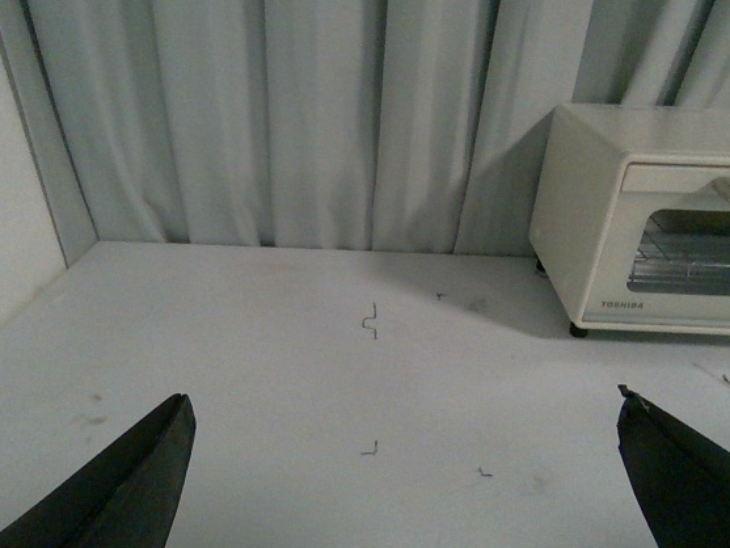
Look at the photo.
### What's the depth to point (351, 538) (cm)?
Its depth is about 35.5 centimetres.

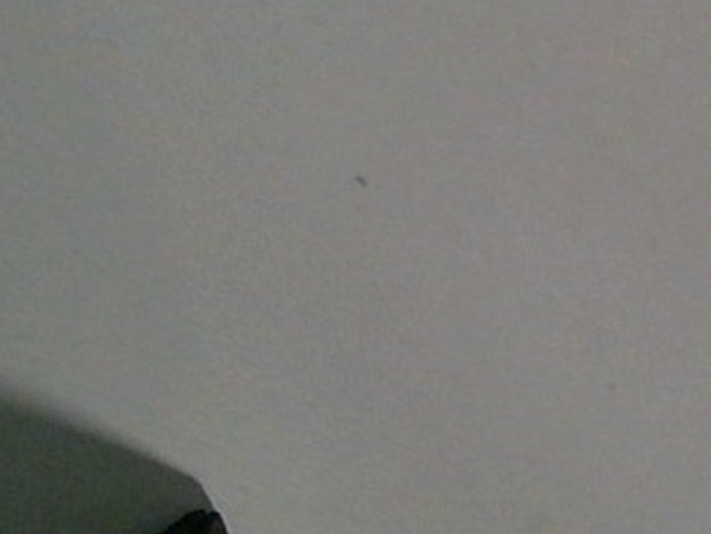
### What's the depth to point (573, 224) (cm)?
Its depth is about 11.9 centimetres.

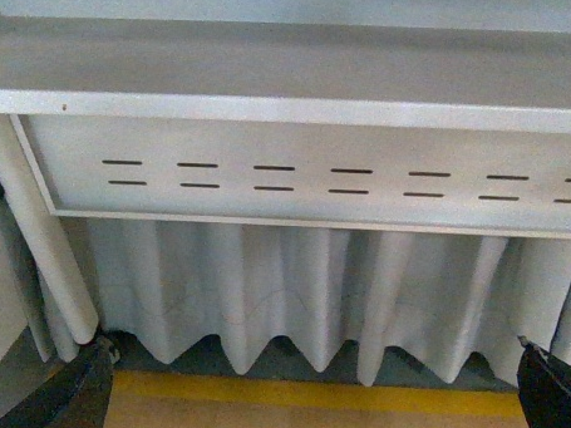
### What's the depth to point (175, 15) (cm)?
Its depth is about 55.4 centimetres.

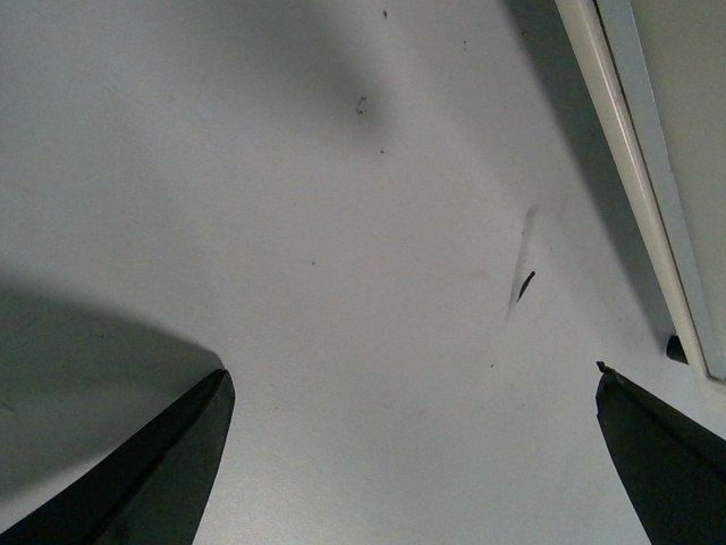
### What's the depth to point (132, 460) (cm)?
Its depth is about 7.0 centimetres.

